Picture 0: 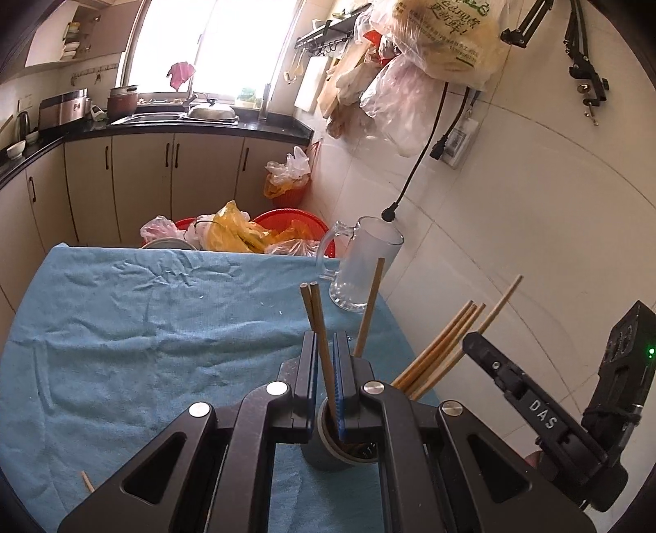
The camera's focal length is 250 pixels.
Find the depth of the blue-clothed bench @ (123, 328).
26.2 cm
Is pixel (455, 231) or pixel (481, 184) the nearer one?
pixel (481, 184)
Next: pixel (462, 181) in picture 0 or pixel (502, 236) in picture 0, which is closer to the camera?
pixel (502, 236) in picture 0
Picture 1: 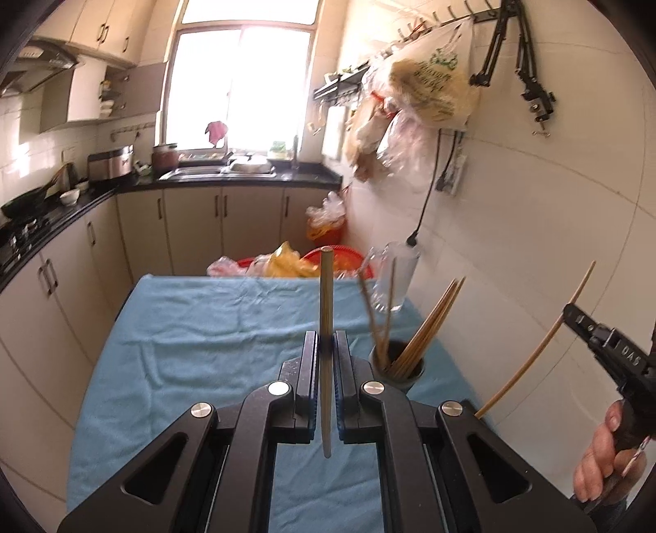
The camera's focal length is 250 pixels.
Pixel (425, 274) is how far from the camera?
74.3 cm
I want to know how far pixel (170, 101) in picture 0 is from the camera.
119.7 cm
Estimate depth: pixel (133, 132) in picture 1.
129.9 cm
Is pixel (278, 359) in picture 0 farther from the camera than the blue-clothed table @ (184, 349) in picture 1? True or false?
false
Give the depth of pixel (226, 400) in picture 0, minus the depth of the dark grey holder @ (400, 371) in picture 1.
-9.2 cm
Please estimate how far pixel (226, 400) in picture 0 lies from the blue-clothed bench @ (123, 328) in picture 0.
18.1 cm
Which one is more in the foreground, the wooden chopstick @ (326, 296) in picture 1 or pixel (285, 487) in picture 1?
the wooden chopstick @ (326, 296) in picture 1
